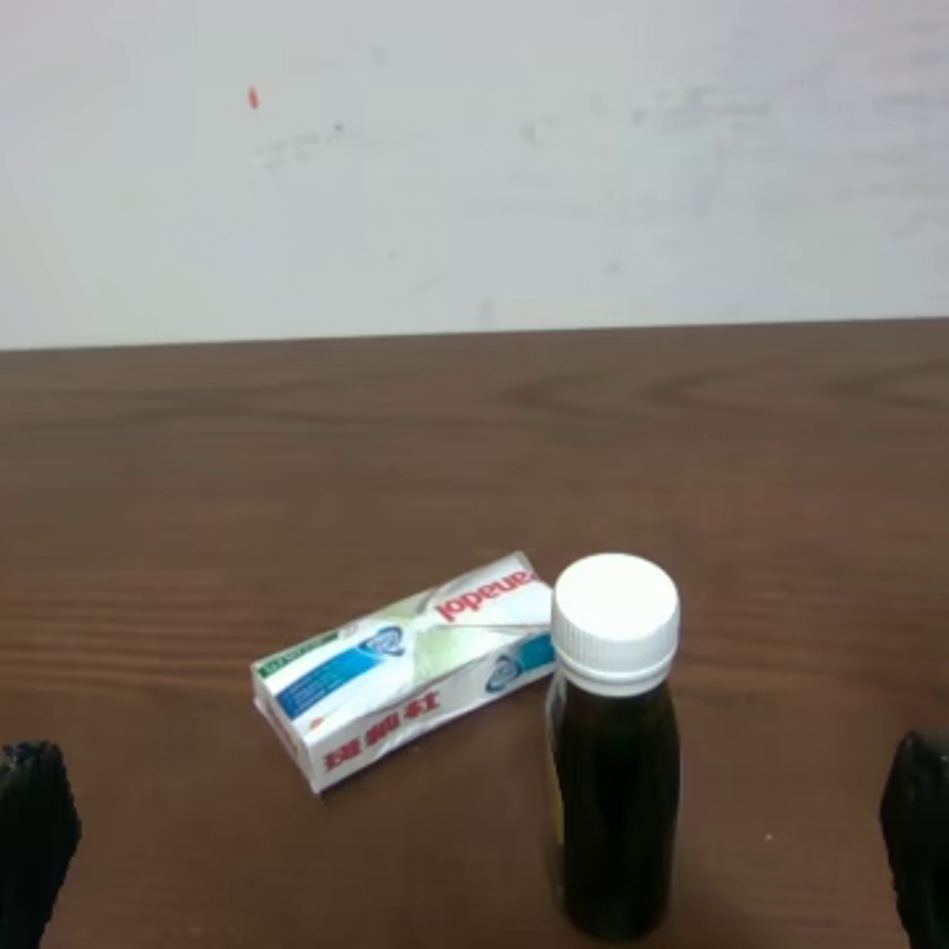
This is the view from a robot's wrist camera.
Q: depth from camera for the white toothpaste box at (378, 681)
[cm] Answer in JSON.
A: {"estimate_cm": 28.9}
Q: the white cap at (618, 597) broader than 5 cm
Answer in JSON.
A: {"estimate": false}
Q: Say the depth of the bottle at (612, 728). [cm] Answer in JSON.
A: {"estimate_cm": 19.9}
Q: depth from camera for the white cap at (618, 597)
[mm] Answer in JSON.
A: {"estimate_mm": 197}
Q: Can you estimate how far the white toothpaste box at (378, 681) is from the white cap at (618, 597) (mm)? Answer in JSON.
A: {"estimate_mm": 120}
